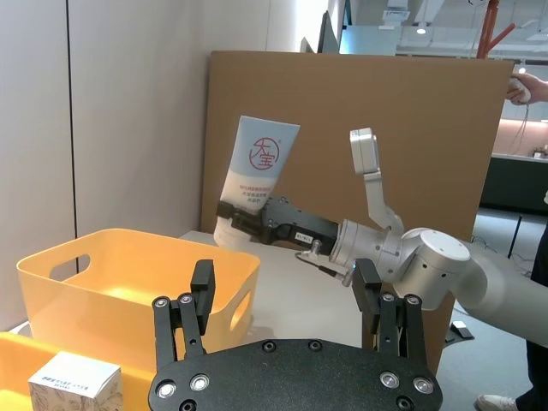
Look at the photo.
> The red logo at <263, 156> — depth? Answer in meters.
around 0.377 meters
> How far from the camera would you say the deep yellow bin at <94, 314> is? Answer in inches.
around 15.8 inches
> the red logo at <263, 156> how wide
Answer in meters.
around 0.033 meters
